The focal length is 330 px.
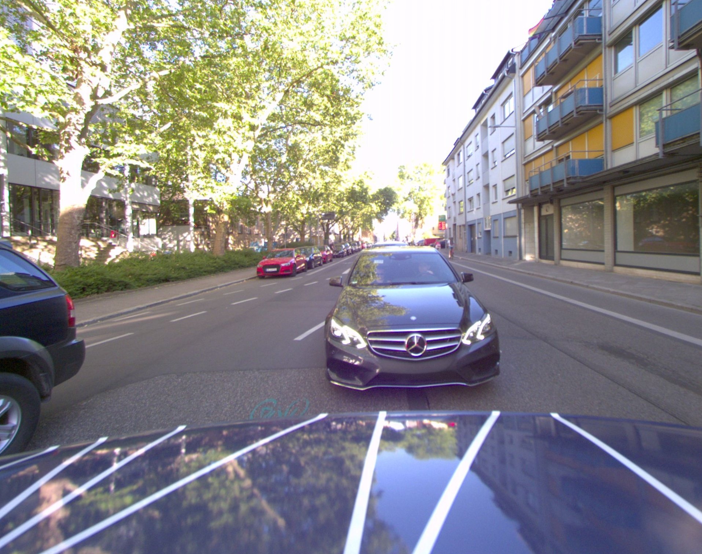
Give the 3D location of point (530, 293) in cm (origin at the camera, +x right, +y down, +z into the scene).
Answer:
(558, 50, 989)

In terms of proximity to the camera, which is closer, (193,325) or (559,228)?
(193,325)

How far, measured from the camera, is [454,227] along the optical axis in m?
42.4

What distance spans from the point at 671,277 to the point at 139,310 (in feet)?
51.4

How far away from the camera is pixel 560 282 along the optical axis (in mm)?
11693

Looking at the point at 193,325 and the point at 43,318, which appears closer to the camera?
the point at 43,318

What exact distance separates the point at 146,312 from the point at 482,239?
86.7ft

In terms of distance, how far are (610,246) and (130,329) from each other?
609 inches

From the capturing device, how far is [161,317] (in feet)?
30.1

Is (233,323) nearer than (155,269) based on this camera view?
Yes

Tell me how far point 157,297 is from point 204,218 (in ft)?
126

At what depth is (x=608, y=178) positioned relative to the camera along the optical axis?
34.6 feet

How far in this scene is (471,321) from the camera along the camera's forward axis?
11.3ft

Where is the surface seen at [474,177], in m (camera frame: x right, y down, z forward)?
(12.21, -9.69, 30.86)

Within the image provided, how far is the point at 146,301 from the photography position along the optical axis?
11252 mm

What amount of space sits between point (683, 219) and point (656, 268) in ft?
28.1

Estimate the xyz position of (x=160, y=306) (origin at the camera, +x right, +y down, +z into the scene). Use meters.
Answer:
(-5.53, 0.81, 10.63)

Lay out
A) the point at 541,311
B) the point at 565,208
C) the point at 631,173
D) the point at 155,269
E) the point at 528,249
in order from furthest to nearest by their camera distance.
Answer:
the point at 528,249 → the point at 565,208 → the point at 155,269 → the point at 631,173 → the point at 541,311

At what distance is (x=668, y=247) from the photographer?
15.1m

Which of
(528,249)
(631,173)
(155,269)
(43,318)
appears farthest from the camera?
(528,249)

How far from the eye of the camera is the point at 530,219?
1949 cm

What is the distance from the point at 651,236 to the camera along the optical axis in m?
15.2

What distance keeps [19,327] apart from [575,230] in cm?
1892
